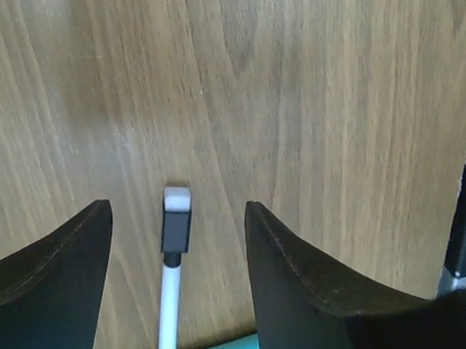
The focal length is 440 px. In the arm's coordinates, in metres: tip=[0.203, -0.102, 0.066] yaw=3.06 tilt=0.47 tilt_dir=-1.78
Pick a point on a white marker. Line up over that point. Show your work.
White marker: pixel (177, 197)
Going straight down, the gripper lands at: (175, 150)
Offset right in the picture ≈ 0.001 m
Offset up in the picture ≈ -0.020 m
Picture right, in the arm's axes = (cos(yaw), sin(yaw)) = (cos(3.06), sin(3.06)) = (-0.997, 0.082)
Picture up, in the arm's axes = (-sin(yaw), cos(yaw)) = (-0.082, -0.997)
Move = offset right × picture right + offset up × picture up = 0.001 × (-0.997, 0.082) + (-0.020) × (-0.082, -0.997) = (0.001, 0.020) m
Target = tip + move = (0.203, -0.102) + (0.001, 0.020) = (0.204, -0.082) m
Distance to move = √(0.001² + 0.020²) = 0.02002 m
Lined up to begin with (within 0.02 m)? 0.02002 ≥ 0.02, so no
